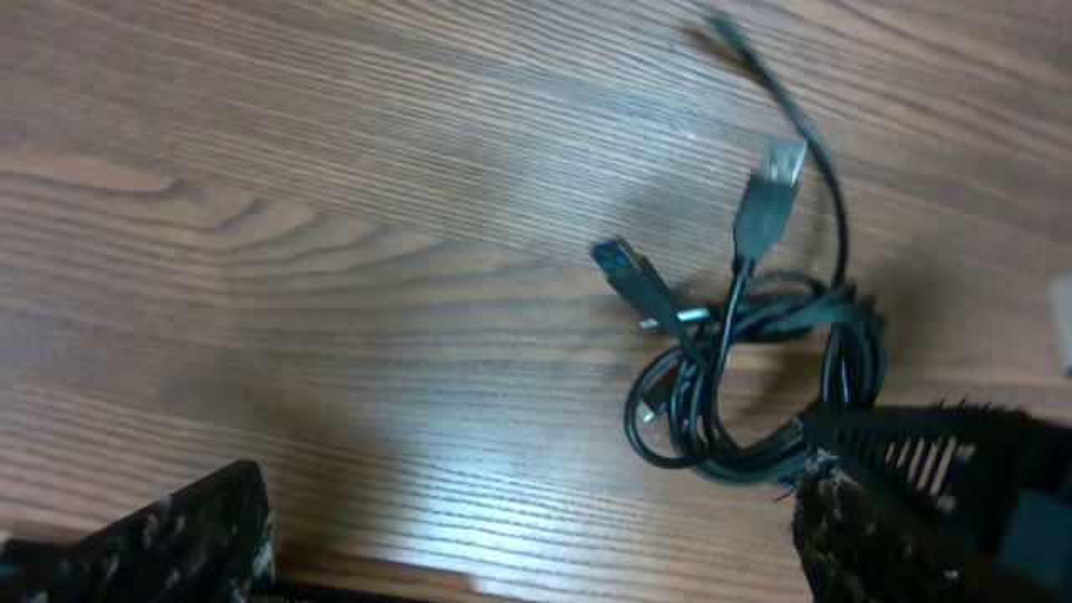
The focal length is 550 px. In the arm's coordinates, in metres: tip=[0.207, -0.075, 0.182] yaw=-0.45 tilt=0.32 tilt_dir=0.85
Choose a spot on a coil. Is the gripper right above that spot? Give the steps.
Coil: pixel (756, 386)
Spot straight below the gripper: (503, 313)
Offset right in the picture ≈ 0.141 m
Offset up in the picture ≈ -0.042 m
Picture right, in the arm's axes = (cos(yaw), sin(yaw)) = (cos(-0.45), sin(-0.45)) = (0.900, -0.435)
Picture up, in the arm's axes = (-sin(yaw), cos(yaw)) = (0.435, 0.900)
Move = offset right * picture right + offset up * picture up = 0.141 * (0.900, -0.435) + (-0.042) * (0.435, 0.900) = (0.109, -0.099) m
New position = tip + move = (0.207, -0.075) + (0.109, -0.099) = (0.316, -0.174) m
Length of the move = sqrt(0.109^2 + (-0.099)^2) = 0.147 m
Lined up (within 0.02 m)? 0.147 >= 0.02, so no
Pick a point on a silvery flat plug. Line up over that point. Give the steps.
Silvery flat plug: pixel (774, 176)
Spot straight below the gripper: (503, 313)
Offset right in the picture ≈ 0.141 m
Offset up in the picture ≈ 0.072 m
Picture right, in the arm's axes = (cos(yaw), sin(yaw)) = (cos(-0.45), sin(-0.45)) = (0.900, -0.435)
Picture up, in the arm's axes = (-sin(yaw), cos(yaw)) = (0.435, 0.900)
Move = offset right * picture right + offset up * picture up = 0.141 * (0.900, -0.435) + 0.072 * (0.435, 0.900) = (0.158, 0.003) m
New position = tip + move = (0.207, -0.075) + (0.158, 0.003) = (0.365, -0.072) m
Length of the move = sqrt(0.158^2 + 0.003^2) = 0.158 m
Lined up to begin with (within 0.02 m)? 0.158 >= 0.02, so no
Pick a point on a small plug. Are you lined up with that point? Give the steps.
Small plug: pixel (722, 30)
Spot straight below the gripper: (503, 313)
Offset right in the picture ≈ 0.109 m
Offset up in the picture ≈ 0.143 m
Picture right, in the arm's axes = (cos(yaw), sin(yaw)) = (cos(-0.45), sin(-0.45)) = (0.900, -0.435)
Picture up, in the arm's axes = (-sin(yaw), cos(yaw)) = (0.435, 0.900)
Move = offset right * picture right + offset up * picture up = 0.109 * (0.900, -0.435) + 0.143 * (0.435, 0.900) = (0.160, 0.081) m
New position = tip + move = (0.207, -0.075) + (0.160, 0.081) = (0.367, 0.006) m
Length of the move = sqrt(0.160^2 + 0.081^2) = 0.179 m
Lined up (within 0.02 m)? 0.179 >= 0.02, so no
